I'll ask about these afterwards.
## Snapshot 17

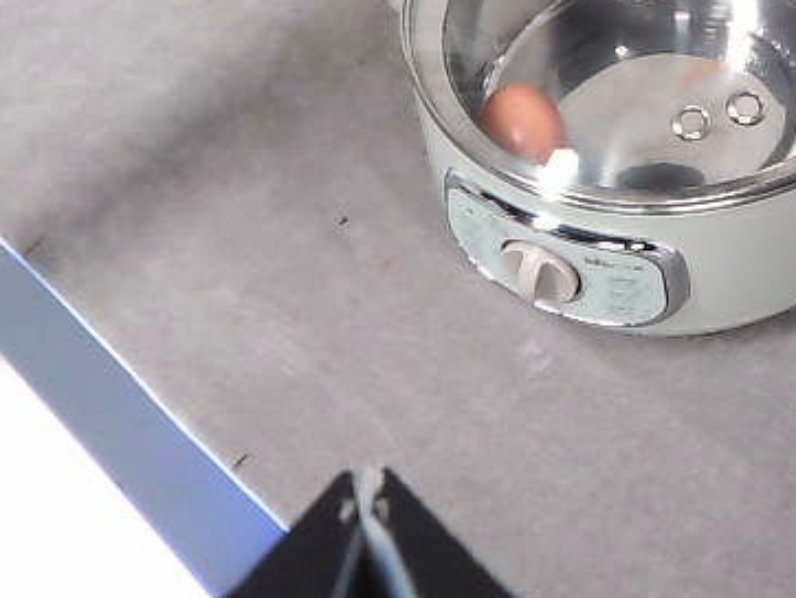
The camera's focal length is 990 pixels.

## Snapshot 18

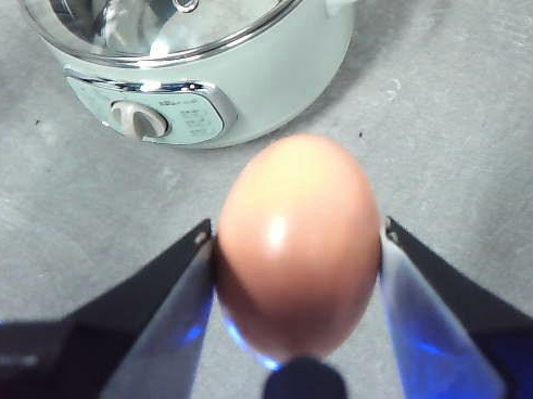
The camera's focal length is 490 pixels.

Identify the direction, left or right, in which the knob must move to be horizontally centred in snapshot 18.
Right

